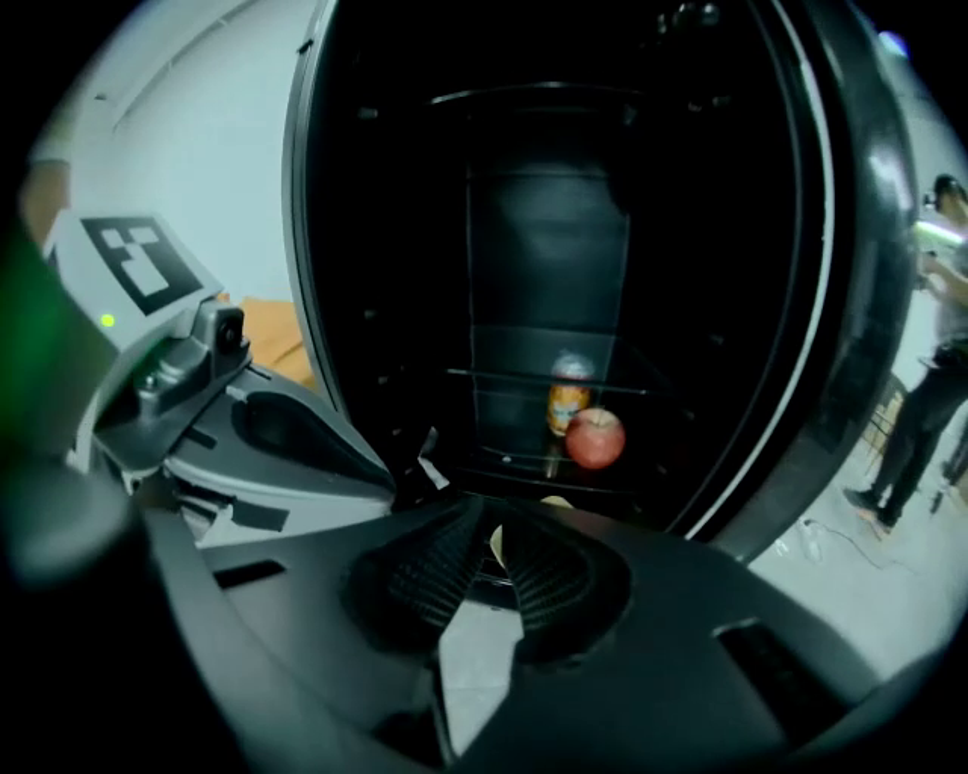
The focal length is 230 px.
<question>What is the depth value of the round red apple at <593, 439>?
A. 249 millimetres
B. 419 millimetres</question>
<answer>A</answer>
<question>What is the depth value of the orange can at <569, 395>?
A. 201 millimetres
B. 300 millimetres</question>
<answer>B</answer>
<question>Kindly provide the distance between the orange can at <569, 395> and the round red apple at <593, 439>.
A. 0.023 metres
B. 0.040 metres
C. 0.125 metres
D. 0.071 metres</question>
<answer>D</answer>
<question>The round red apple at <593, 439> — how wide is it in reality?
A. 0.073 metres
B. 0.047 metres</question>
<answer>A</answer>
